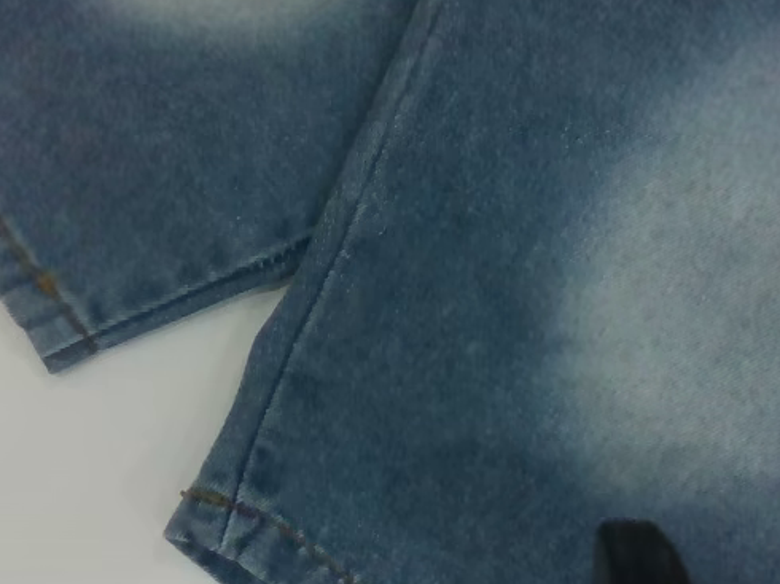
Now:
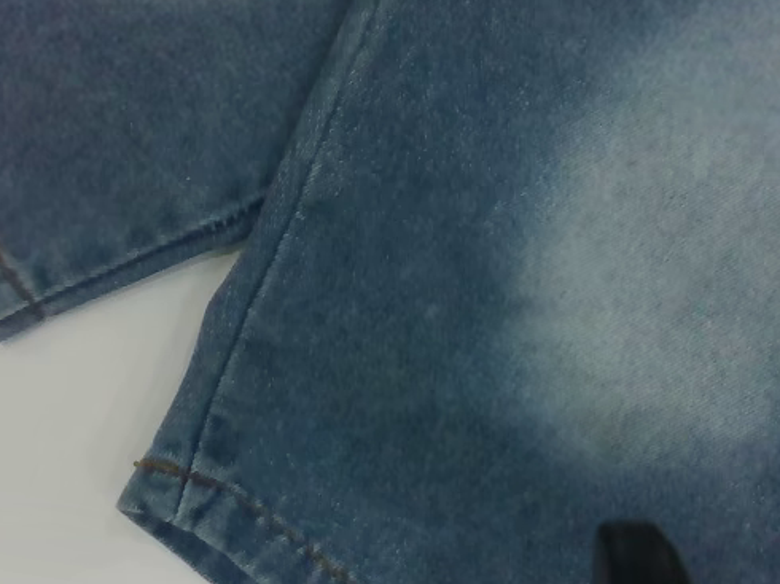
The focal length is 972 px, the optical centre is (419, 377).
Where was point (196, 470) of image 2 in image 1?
[241, 500]
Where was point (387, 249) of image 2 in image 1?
[429, 286]
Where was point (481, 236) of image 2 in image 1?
[521, 275]
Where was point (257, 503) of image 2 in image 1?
[299, 534]
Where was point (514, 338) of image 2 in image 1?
[553, 374]
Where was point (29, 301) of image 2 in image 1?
[83, 334]
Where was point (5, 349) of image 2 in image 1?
[59, 381]
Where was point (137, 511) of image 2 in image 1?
[184, 540]
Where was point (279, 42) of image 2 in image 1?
[327, 87]
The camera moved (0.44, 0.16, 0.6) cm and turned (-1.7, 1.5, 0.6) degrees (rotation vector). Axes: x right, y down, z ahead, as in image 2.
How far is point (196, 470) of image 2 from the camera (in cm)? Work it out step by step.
Same point in image 1: (241, 500)
Lens distortion: small
Without the rotation = (241, 500) rotated by (1.7, -1.5, -0.6) degrees = (216, 473)
Parallax in x = 216 - 196 = 20 px
Pixels from centre = 216 - 419 = -203 px
Depth = (focal length × move right - pixels from centre × move ahead) / parallax = (972 × 0.44 - (-203) × 0.6) / 20 = (427.68 - (-121.8)) / 20 = 549.48 / 20 = 27.5 cm
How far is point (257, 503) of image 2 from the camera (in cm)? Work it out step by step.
Same point in image 1: (299, 534)
Lens distortion: small
Without the rotation = (299, 534) rotated by (1.7, -1.5, -0.6) degrees = (275, 506)
Parallax in x = 275 - 257 = 18 px
Pixels from centre = 275 - 419 = -144 px
Depth = (focal length × move right - pixels from centre × move ahead) / parallax = (972 × 0.44 - (-144) × 0.6) / 18 = (427.68 - (-86.4)) / 18 = 514.08 / 18 = 28.6 cm
